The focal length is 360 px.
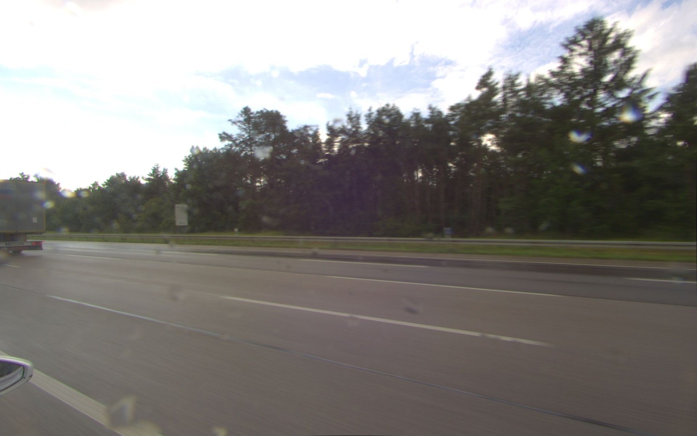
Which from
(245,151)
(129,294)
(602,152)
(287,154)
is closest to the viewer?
(129,294)

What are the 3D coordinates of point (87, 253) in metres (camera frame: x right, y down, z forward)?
(-15.41, 1.61, 21.01)

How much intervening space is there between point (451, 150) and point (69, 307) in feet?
135

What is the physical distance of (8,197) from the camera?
18577 mm

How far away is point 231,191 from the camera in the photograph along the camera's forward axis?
50.1 meters

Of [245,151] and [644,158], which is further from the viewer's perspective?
[245,151]

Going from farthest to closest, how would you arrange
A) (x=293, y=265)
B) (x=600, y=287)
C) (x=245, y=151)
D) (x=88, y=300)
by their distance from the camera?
1. (x=245, y=151)
2. (x=293, y=265)
3. (x=600, y=287)
4. (x=88, y=300)

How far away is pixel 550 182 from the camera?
26439mm

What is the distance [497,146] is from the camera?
94.5 ft

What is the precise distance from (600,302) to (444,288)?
3146 millimetres

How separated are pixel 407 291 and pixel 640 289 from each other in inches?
223

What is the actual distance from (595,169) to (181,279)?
29.1 meters

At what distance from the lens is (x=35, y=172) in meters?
19.5

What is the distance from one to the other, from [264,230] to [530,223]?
29.5 m

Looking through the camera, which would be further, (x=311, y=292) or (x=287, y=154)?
(x=287, y=154)

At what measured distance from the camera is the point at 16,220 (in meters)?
18.8

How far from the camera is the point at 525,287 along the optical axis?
28.8 feet

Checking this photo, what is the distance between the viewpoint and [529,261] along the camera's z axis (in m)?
15.5

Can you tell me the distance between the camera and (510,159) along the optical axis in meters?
27.3

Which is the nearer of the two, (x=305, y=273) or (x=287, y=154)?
(x=305, y=273)

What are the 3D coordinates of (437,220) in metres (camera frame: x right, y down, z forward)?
(10.11, -0.45, 40.81)

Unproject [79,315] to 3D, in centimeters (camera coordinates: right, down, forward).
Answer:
(-463, 150, 613)

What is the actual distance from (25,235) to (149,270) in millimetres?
12215
